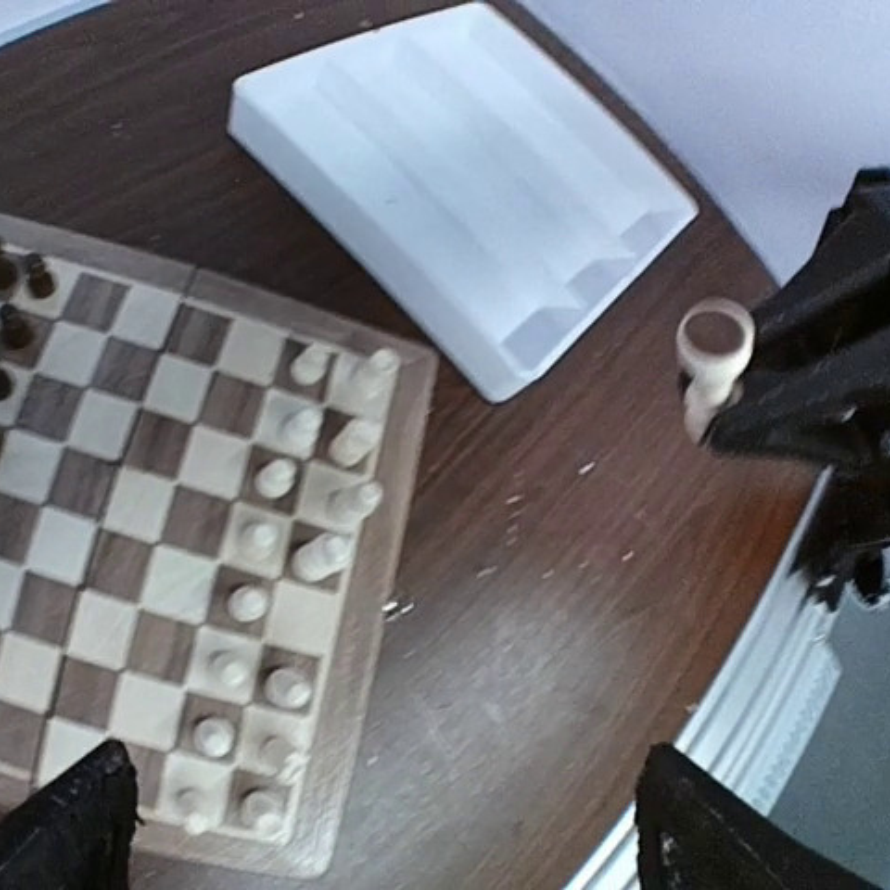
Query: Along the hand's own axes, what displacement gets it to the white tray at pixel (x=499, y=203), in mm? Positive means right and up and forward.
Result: [+81, +85, +406]
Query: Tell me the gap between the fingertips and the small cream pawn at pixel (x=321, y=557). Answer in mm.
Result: 204
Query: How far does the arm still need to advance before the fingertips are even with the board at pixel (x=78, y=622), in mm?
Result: 137
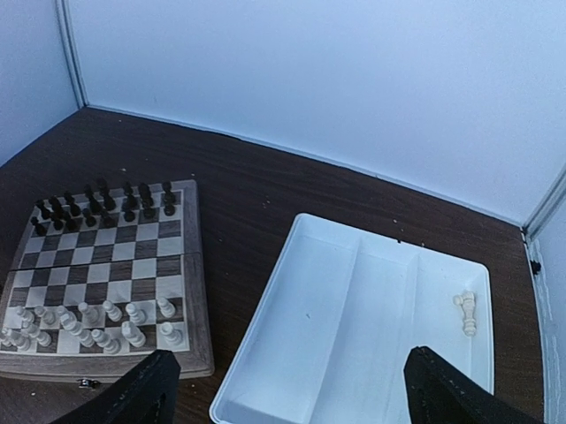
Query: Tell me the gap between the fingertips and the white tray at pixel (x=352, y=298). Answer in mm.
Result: 270
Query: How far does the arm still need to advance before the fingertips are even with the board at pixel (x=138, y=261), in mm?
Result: 214
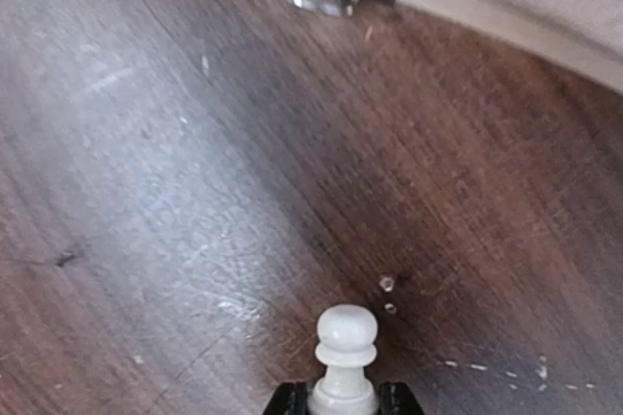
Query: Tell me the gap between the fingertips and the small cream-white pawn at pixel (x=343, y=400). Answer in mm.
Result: 12
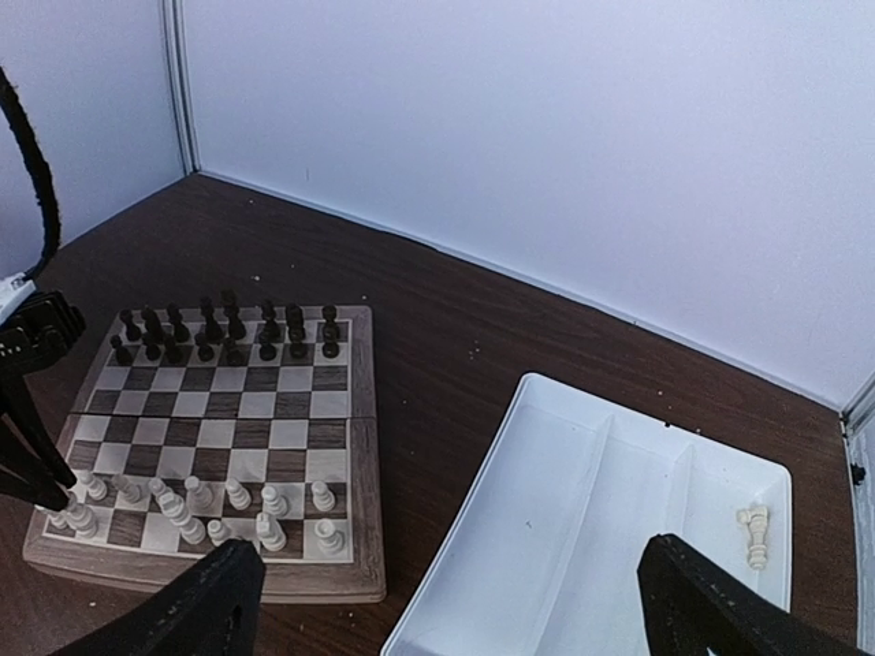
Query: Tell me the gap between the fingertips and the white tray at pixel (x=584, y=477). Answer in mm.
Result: 305
